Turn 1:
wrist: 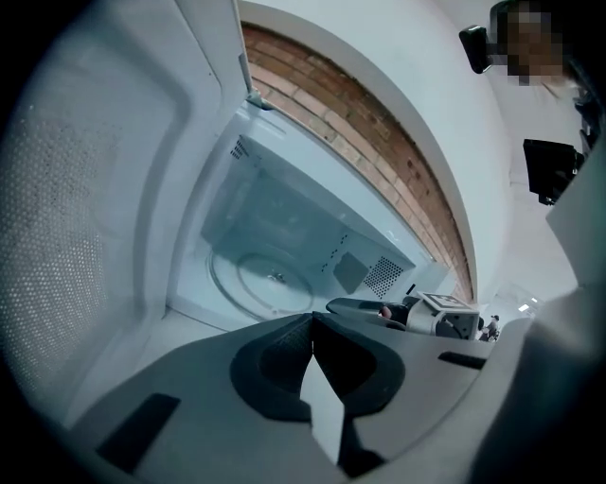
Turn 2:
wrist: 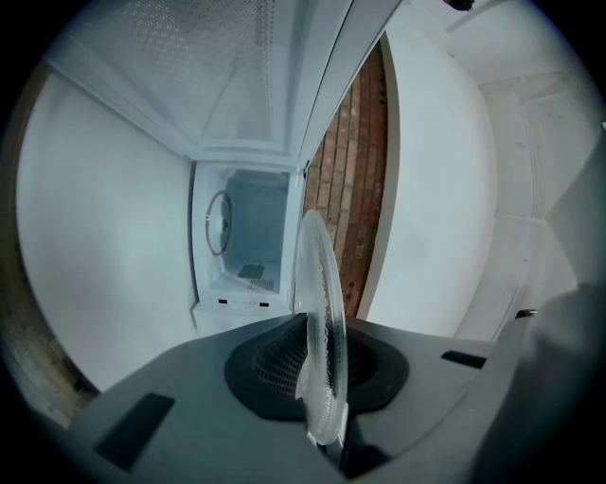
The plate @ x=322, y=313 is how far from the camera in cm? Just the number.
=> 8.9
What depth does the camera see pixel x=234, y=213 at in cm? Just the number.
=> 48.3
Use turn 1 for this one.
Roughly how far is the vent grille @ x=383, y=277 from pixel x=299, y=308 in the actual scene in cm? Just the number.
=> 16.7
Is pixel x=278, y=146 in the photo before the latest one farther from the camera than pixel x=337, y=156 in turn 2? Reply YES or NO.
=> NO
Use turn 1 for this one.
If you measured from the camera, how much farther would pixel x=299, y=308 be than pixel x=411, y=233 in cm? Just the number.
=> 9.6
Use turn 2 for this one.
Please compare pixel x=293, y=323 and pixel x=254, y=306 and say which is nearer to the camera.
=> pixel x=293, y=323
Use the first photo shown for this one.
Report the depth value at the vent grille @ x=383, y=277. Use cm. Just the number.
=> 24.3
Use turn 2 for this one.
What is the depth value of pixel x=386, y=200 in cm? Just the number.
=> 60.2
